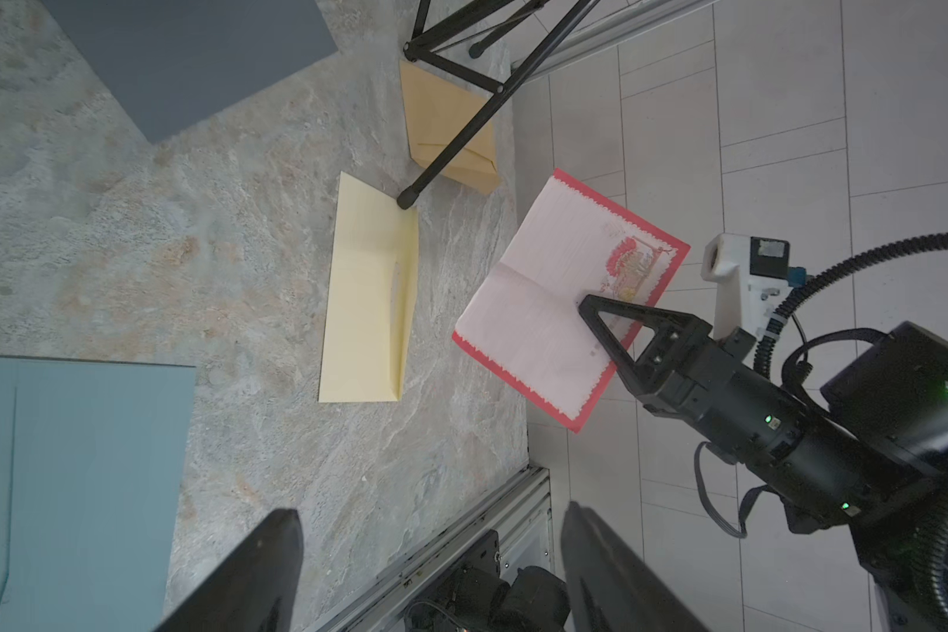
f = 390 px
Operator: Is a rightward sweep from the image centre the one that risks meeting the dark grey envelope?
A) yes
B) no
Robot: B
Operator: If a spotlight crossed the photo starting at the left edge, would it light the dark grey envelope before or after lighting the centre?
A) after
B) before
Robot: B
